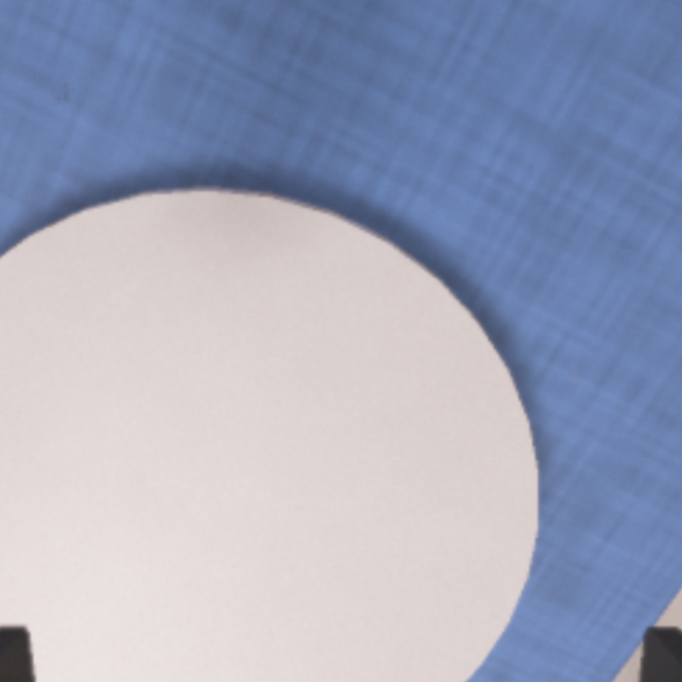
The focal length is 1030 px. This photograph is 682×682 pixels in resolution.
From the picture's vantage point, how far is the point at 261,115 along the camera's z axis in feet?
0.463

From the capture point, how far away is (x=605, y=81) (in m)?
0.141

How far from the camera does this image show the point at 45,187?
143 mm

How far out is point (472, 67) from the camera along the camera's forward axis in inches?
5.51

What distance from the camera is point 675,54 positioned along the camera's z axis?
14.0 cm

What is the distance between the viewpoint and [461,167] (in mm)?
144

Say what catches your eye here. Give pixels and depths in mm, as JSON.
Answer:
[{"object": "coaster", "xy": [217, 481], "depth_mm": 152}]

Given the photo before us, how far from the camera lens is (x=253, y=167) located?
0.143 m

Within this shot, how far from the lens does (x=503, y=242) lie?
0.146 meters
